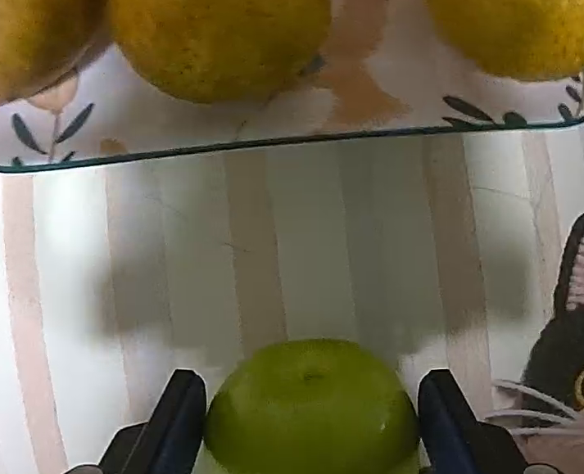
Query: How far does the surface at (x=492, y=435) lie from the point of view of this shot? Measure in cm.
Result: 8.3 centimeters.
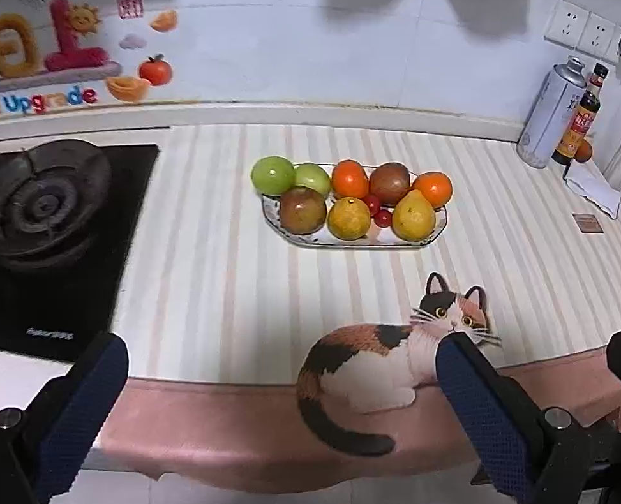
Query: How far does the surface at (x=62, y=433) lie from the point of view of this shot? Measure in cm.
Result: 7.0 centimeters.
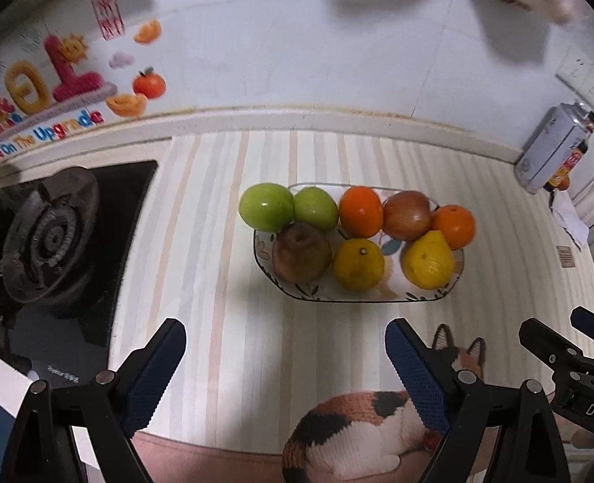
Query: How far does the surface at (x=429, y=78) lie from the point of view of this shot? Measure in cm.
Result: 33.3 centimeters.
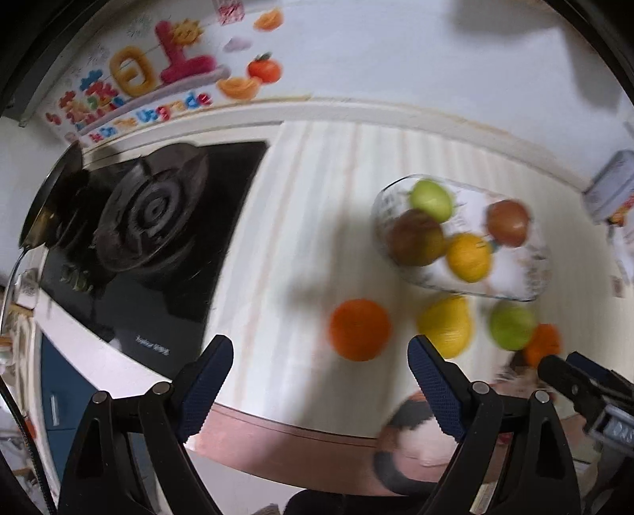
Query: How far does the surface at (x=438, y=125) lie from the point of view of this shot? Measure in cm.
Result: 34.7 centimeters.
